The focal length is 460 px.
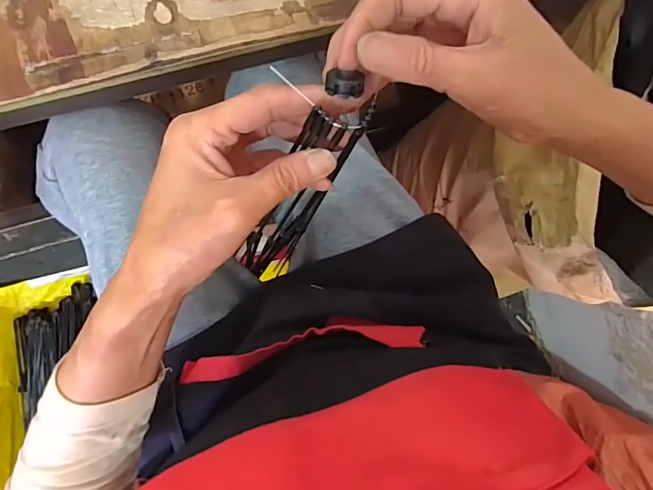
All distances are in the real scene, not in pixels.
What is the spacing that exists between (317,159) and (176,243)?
0.270 feet

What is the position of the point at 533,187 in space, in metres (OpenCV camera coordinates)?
(0.252, -0.073, 0.560)

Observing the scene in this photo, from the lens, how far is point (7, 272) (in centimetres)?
102.0

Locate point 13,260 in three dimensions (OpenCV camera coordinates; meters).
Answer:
(-0.689, 0.029, 1.020)

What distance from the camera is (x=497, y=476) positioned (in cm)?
22.1

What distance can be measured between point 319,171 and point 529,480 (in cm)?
17.4

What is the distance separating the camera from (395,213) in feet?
1.62

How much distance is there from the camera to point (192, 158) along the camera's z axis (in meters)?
0.22

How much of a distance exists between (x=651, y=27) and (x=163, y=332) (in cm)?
64.8

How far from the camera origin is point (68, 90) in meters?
0.36

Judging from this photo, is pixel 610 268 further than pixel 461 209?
No

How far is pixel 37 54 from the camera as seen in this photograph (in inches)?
13.85

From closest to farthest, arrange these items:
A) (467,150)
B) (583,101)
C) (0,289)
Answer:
(583,101) → (467,150) → (0,289)

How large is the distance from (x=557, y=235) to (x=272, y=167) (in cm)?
41.4

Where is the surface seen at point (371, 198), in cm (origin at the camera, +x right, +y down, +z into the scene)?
(4.8, -5.2, 48.5)

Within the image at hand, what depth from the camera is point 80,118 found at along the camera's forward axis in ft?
1.33

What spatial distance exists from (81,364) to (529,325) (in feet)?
3.63

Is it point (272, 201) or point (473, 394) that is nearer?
point (272, 201)

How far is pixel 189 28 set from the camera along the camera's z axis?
36.7 centimetres

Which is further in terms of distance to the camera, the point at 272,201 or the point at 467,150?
the point at 467,150

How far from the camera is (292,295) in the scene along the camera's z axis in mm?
510

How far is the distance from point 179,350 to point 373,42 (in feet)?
1.16

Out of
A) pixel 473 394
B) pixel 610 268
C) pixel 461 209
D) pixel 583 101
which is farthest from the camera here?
pixel 461 209
